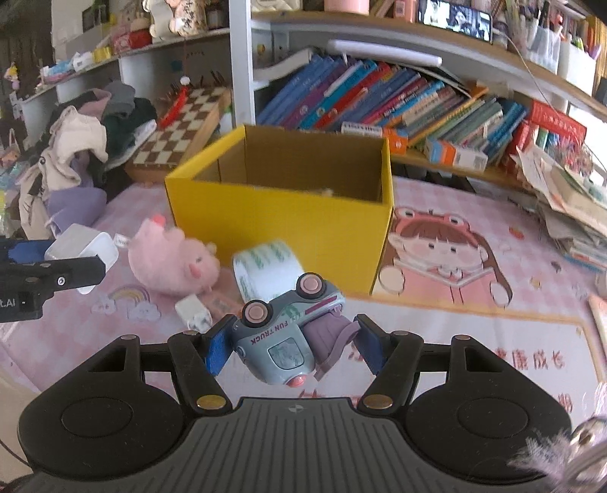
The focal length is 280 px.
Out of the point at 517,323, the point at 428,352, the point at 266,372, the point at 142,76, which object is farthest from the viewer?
the point at 142,76

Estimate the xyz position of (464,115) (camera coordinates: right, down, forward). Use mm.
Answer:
(382, -304, 492)

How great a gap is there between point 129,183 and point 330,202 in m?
0.489

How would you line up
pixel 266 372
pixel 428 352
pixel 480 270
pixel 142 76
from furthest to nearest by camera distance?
pixel 142 76 > pixel 480 270 > pixel 266 372 > pixel 428 352

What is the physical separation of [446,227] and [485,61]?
0.438m

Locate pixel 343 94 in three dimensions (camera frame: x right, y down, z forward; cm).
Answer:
(11.1, -34.8, 55.0)

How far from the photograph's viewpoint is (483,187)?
53.6 cm

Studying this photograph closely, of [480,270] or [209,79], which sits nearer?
[480,270]

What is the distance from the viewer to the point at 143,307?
292 mm

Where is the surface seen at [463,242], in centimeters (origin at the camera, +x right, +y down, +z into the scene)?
(26.6, -1.6, 38.7)

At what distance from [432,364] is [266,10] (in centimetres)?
61.9

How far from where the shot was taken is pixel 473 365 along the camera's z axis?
0.231 ft

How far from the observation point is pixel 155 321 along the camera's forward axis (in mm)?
279

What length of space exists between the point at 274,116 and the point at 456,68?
492 millimetres

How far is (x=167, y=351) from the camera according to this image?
0.085 m

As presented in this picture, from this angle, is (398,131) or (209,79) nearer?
(398,131)

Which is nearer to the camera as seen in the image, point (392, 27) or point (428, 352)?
point (428, 352)

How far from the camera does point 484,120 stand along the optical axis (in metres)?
0.484

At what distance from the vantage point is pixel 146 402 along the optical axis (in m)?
0.050

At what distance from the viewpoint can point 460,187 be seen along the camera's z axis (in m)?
0.559

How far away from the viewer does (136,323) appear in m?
0.275

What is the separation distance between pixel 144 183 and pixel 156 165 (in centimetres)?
6.3

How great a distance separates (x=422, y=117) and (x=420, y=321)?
0.477 m
